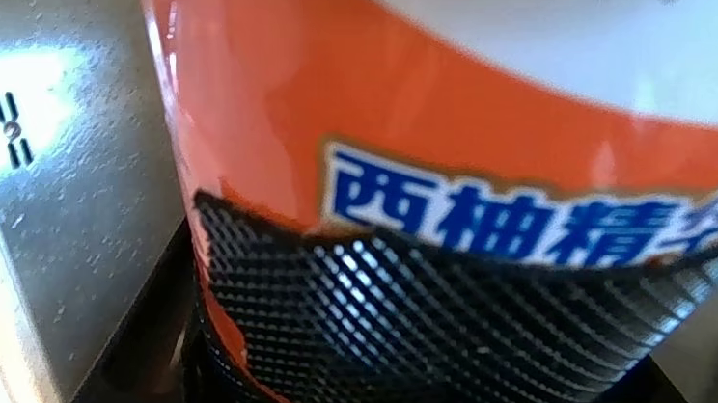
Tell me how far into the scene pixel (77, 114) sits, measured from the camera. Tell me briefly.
Roughly 16.1 inches from the viewpoint.
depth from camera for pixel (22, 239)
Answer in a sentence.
The depth is 16.1 inches.
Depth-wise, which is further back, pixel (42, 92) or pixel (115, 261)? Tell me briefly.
Pixel (115, 261).
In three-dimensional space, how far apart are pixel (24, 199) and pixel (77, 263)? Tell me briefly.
Straight line: 2.7 inches.
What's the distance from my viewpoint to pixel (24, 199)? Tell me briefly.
Depth: 15.8 inches.
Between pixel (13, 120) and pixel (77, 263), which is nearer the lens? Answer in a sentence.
Pixel (13, 120) is the nearer one.
